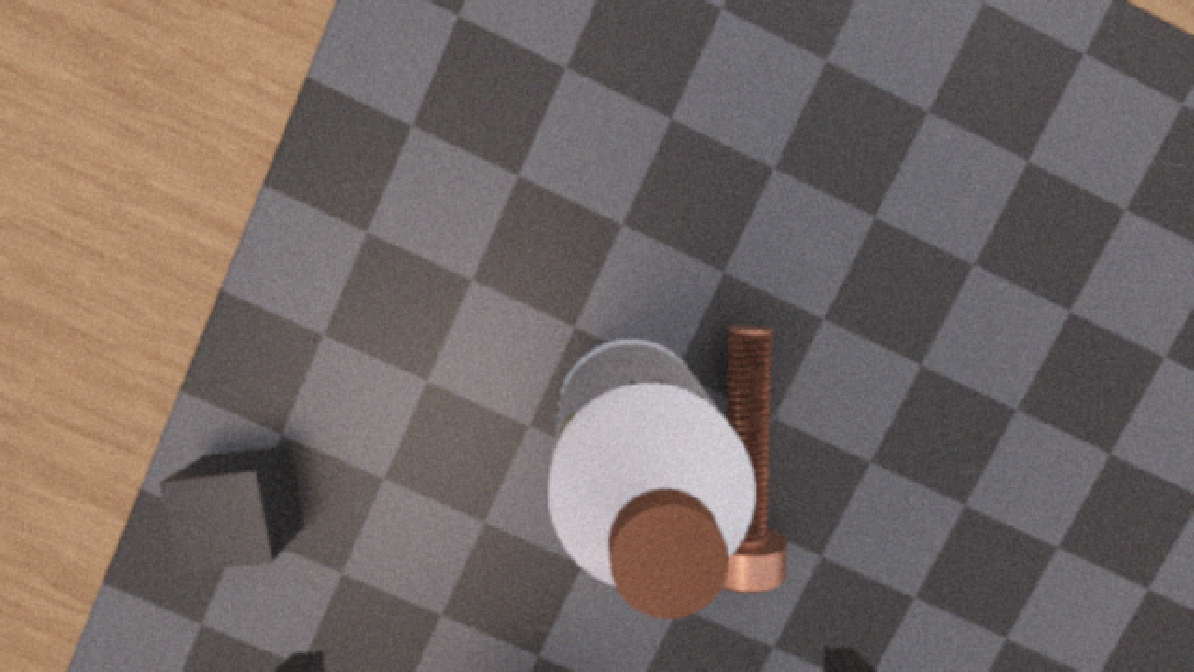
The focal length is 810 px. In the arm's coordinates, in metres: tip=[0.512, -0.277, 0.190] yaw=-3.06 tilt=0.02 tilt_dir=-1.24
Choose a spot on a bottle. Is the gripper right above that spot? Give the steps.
Bottle: at (648, 478)
Spot straight below the gripper: (578, 429)
Error right in the image ≈ 0.020 m
Error up in the image ≈ -0.007 m
Image right, in the arm's axes = (cos(yaw), sin(yaw)) = (cos(-3.06), sin(-3.06)) = (-0.997, -0.082)
Image up, in the arm's axes = (-sin(yaw), cos(yaw)) = (0.082, -0.997)
Move = error right · image right + error up · image up = 0.020 · (-0.997, -0.082) + (-0.007) · (0.082, -0.997) = (-0.021, 0.005) m
Target = tip + move = (0.512, -0.277) + (-0.021, 0.005) = (0.491, -0.272) m
Distance to move = √((-0.021)² + 0.005²) = 0.022 m
Lined up (within 0.02 m)? 0.022 ≥ 0.02, so no
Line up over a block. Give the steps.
Block: at (232, 508)
Spot straight below the gripper: (578, 429)
Error right in the image ≈ -0.141 m
Error up in the image ≈ -0.053 m
Image right, in the arm's axes = (cos(yaw), sin(yaw)) = (cos(-3.06), sin(-3.06)) = (-0.997, -0.082)
Image up, in the arm's axes = (-sin(yaw), cos(yaw)) = (0.082, -0.997)
Move = error right · image right + error up · image up = -0.141 · (-0.997, -0.082) + (-0.053) · (0.082, -0.997) = (0.136, 0.064) m
Target = tip + move = (0.512, -0.277) + (0.136, 0.064) = (0.648, -0.213) m
Distance to move = √(0.136² + 0.064²) = 0.150 m
Already lined up (within 0.02 m)? 0.150 ≥ 0.02, so no
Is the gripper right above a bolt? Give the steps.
Bolt: at (750, 424)
Spot straight below the gripper: (578, 429)
Error right in the image ≈ 0.074 m
Error up in the image ≈ -0.021 m
Image right, in the arm's axes = (cos(yaw), sin(yaw)) = (cos(-3.06), sin(-3.06)) = (-0.997, -0.082)
Image up, in the arm's axes = (-sin(yaw), cos(yaw)) = (0.082, -0.997)
Move = error right · image right + error up · image up = 0.074 · (-0.997, -0.082) + (-0.021) · (0.082, -0.997) = (-0.075, 0.015) m
Target = tip + move = (0.512, -0.277) + (-0.075, 0.015) = (0.437, -0.262) m
Distance to move = √((-0.075)² + 0.015²) = 0.076 m
Lined up (within 0.02 m)? 0.076 ≥ 0.02, so no
